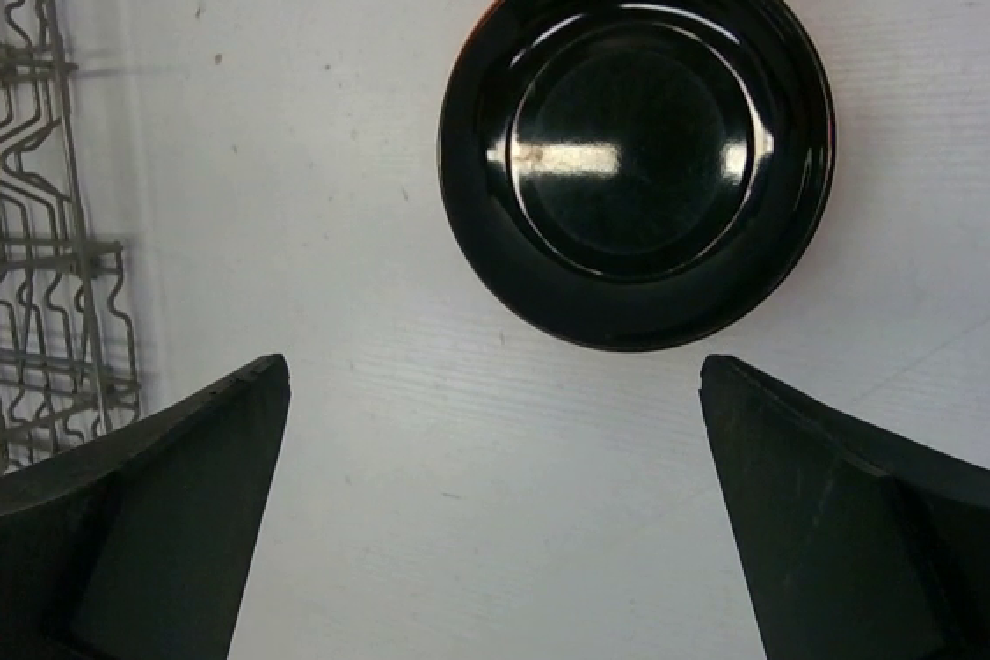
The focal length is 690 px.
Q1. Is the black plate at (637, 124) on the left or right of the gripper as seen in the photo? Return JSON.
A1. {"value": "right"}

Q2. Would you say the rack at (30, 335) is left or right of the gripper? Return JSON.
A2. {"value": "left"}

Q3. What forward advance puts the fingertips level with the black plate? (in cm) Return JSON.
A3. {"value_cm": 13}

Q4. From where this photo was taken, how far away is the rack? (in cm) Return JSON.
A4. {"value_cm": 45}

